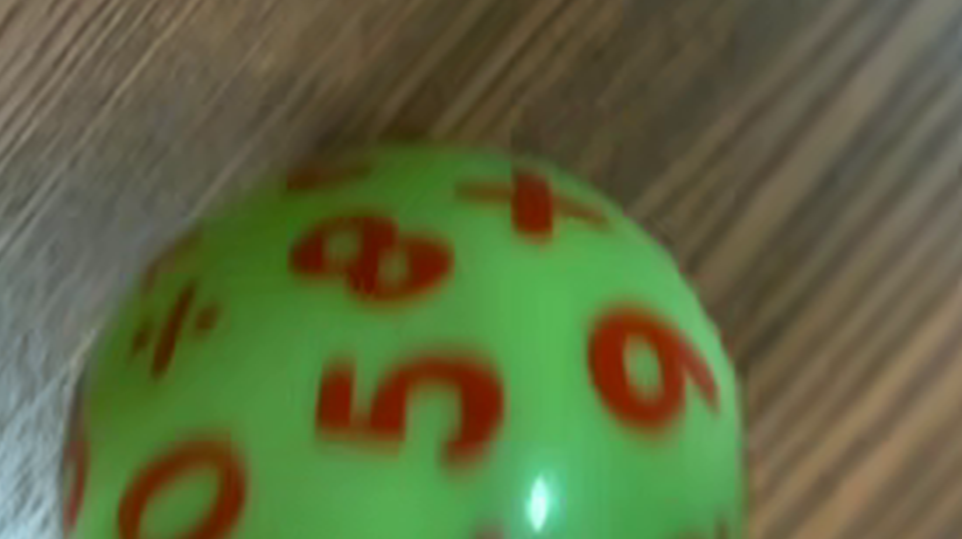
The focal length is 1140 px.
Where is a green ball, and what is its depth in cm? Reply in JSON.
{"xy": [407, 460], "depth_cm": 8.2}
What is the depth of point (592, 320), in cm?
9.0
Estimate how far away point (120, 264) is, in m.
0.143
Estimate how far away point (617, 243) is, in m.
0.098
